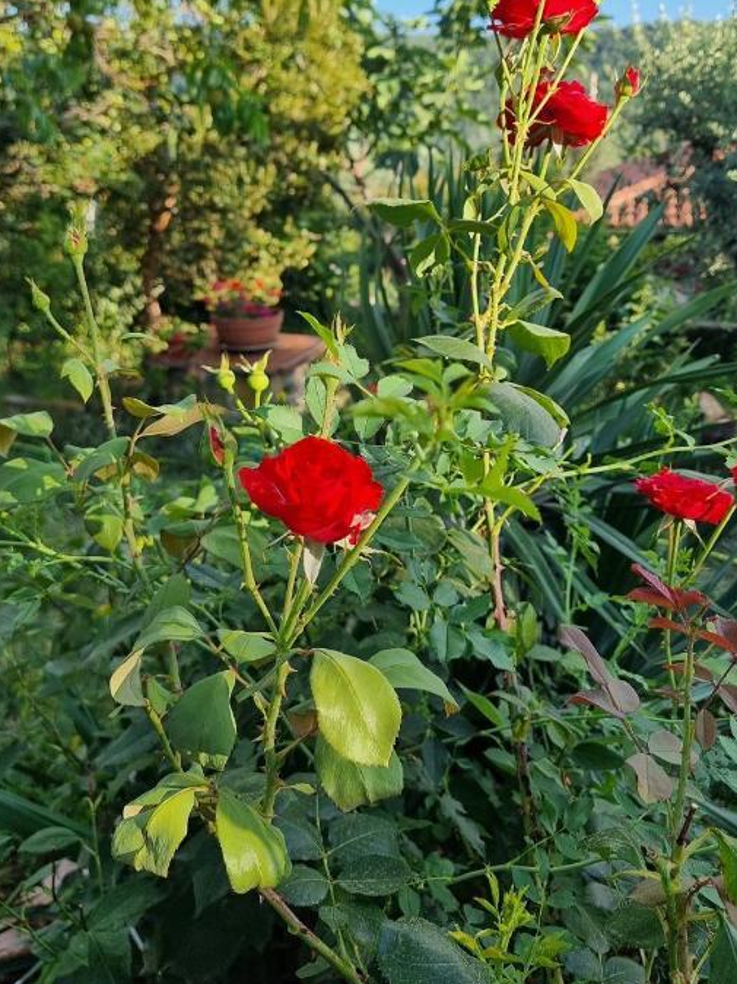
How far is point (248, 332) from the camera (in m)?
4.48
